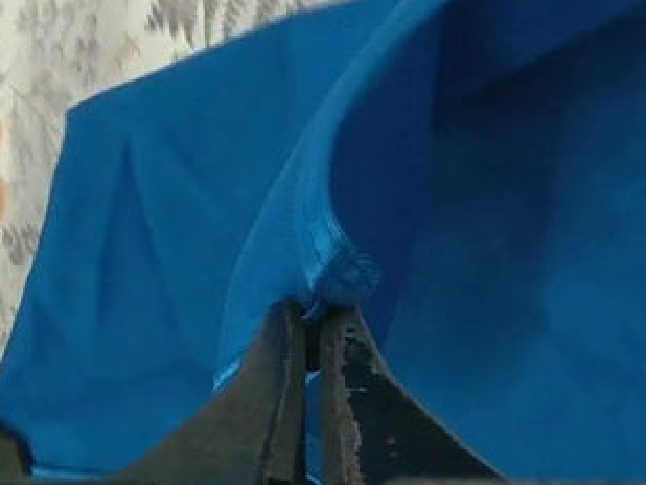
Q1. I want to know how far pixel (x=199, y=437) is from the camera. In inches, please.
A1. roughly 3.5 in

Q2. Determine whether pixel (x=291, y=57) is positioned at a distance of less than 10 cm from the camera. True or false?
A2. false

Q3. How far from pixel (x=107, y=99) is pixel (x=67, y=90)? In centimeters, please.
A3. roughly 7.0 cm

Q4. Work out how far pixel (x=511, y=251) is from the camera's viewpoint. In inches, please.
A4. roughly 10.7 in

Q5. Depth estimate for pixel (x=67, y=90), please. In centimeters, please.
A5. roughly 47.5 cm

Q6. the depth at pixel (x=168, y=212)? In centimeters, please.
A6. roughly 38.1 cm

